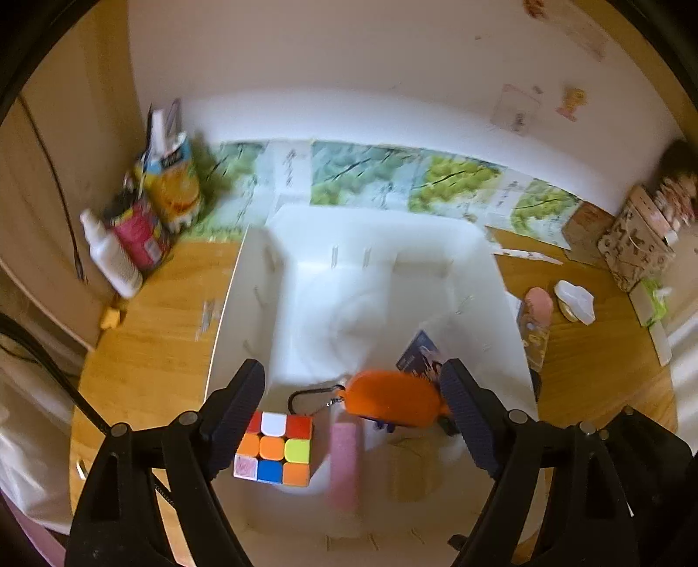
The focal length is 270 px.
1. Estimate depth: the point at (377, 172). No need to be exact.
37 cm.
2. Which is nearer to us in this shot, the point at (383, 433) or the point at (250, 366)?
The point at (250, 366).
3. How far is the point at (503, 180) to the point at (250, 366)? No need to be exact.
45 cm.
